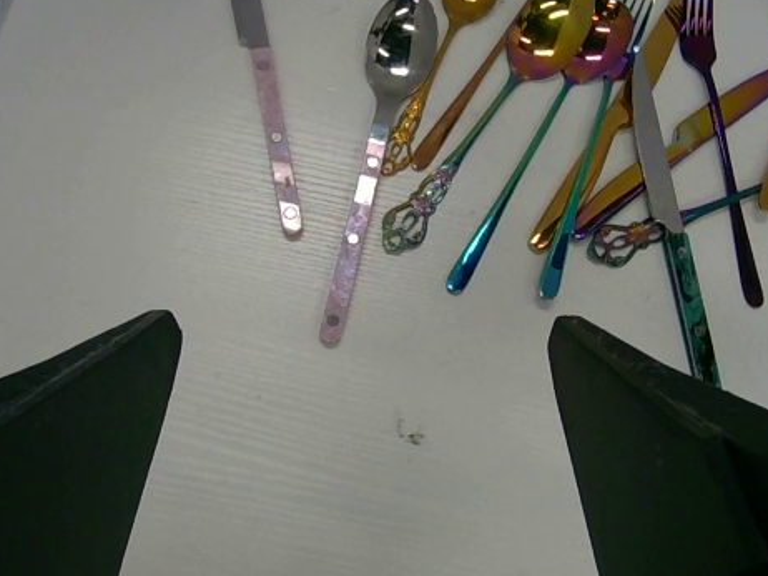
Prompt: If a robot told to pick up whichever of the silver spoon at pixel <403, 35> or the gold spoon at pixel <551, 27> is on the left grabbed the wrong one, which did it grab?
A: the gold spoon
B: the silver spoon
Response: A

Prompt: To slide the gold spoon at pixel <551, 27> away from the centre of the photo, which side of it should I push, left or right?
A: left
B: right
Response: A

